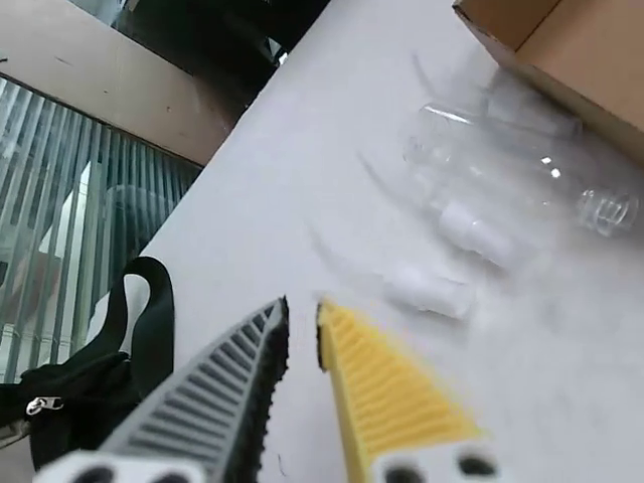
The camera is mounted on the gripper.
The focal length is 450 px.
The surface at (155, 366) vs the surface at (537, 64): is the first one nearer the camera? (yes/no) no
I'm trying to tell which is farther from the camera, the surface at (485, 289) or the surface at (405, 52). the surface at (405, 52)
camera to the surface at (611, 282) distance pls
[inches] 7.4 inches
What's farther from the viewpoint: the surface at (589, 457) or the surface at (496, 47)? the surface at (496, 47)
